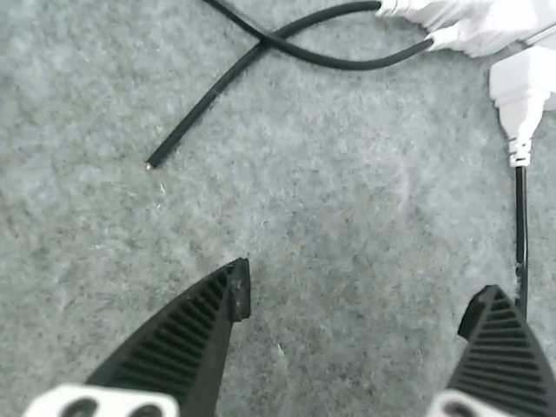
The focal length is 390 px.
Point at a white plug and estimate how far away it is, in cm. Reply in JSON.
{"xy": [524, 77], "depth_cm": 20.0}
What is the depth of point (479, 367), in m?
0.09
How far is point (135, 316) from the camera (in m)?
0.13
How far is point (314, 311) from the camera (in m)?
0.16
